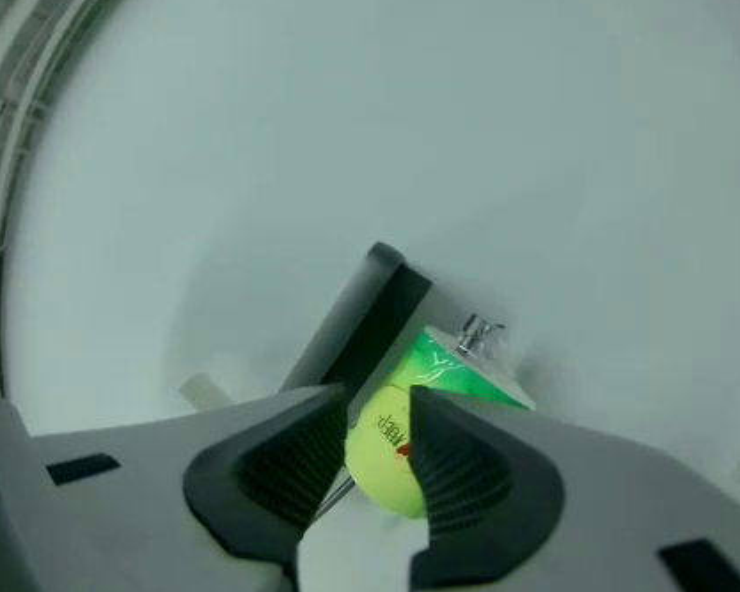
- Which is closer to where the photo was taken from, the green roll at [389, 438] or pixel [531, 110]?
= green roll at [389, 438]
- Which one is more distant from the lens: pixel [151, 264] or pixel [203, 449]?
= pixel [151, 264]
- Please estimate how far the green roll at [389, 438] lies from pixel [203, 449]. I need it in cm. Leave out the unit.
= 12.3
